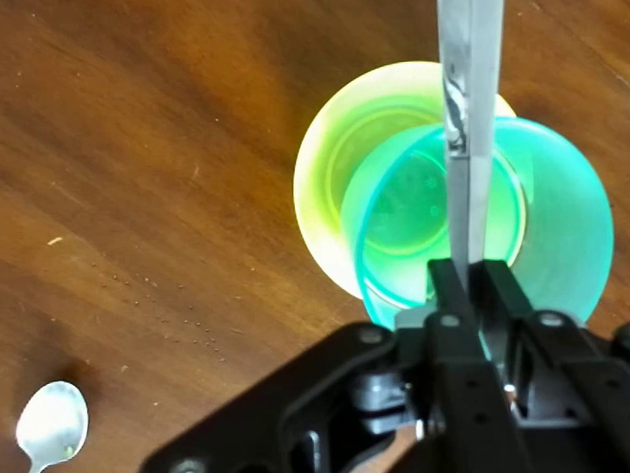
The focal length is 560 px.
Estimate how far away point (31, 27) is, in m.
0.275
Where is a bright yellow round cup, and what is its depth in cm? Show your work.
Position in the image: (390, 103)
Edges: (313, 258), (403, 62)
Span in the image = √((403 − 313)² + (258 − 62)²) = 216 px
True span ≈ 10.5 cm
Distance from the camera = focal length × true span / span in the image = 560 × 10.5 / 216 = 27.2 cm
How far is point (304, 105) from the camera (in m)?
0.303
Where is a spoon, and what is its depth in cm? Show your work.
Position in the image: (50, 429)
Edges: (17, 442), (81, 446)
Span in the image = √((81 − 17)² + (446 − 442)²) = 64 px
True span ≈ 3.4 cm
Distance from the camera = focal length × true span / span in the image = 560 × 3.4 / 64 = 29.8 cm
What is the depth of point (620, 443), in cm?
8.2
